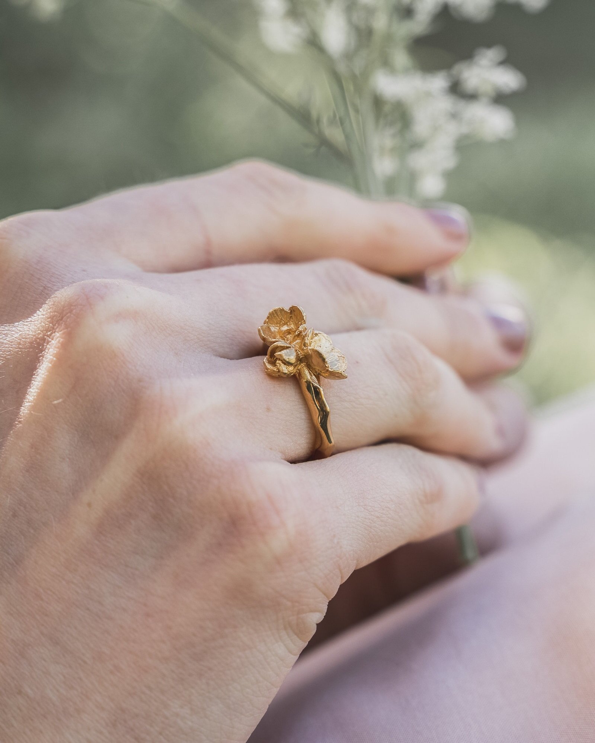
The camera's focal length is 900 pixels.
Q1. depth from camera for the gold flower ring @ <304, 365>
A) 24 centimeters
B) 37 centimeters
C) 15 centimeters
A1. C)

